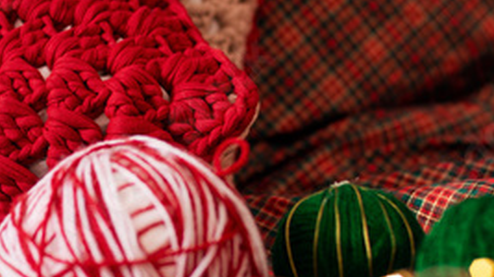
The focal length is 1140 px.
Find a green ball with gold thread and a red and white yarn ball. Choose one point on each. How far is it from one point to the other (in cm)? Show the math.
Green ball with gold thread: at (345, 239), depth ~ 63.6 cm
Red and white yarn ball: at (117, 274), depth ~ 55.0 cm
Gap in the image plane ~ 12.2 cm
Depth gap = 63.6 - 55.0 = 8.6 cm
Total distance = sqrt(gap in the image plane**2 + depth gap**2) = sqrt(12.2**2 + 8.6**2) = 14.9 cm
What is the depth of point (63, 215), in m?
0.561
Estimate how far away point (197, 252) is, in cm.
56.0
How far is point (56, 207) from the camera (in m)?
0.566
